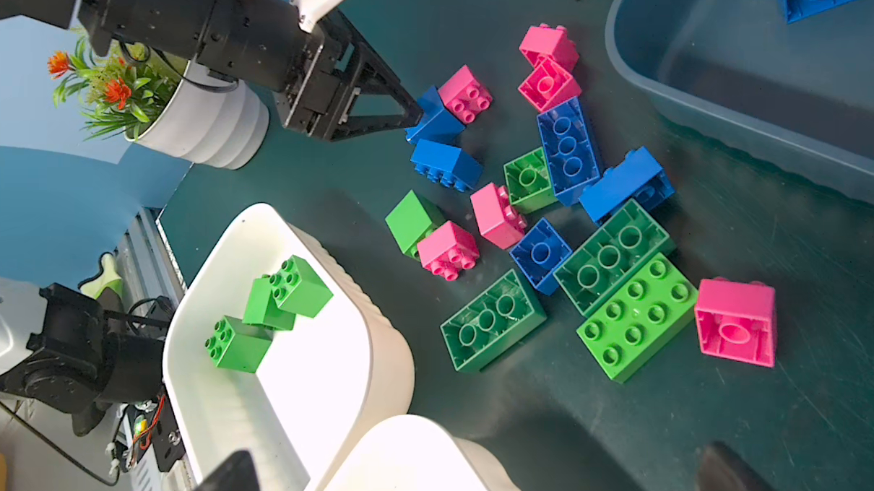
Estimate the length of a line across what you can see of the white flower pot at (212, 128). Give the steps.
Actual span ≈ 11.0 cm
Edges: (168, 104), (263, 139)
Span in the image = sqrt((263 - 168)^2 + (139 - 104)^2) = 101 px
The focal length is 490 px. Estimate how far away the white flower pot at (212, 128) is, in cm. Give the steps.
Depth = focal length * actual span / span in the image = 490 * 11.0 / 101 = 53.4 cm
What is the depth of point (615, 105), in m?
0.340
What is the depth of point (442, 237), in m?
0.346
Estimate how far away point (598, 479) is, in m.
0.262
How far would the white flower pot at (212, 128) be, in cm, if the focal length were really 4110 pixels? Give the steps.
Depth = focal length * actual span / span in the image = 4110 * 11.0 / 101 = 447.6 cm
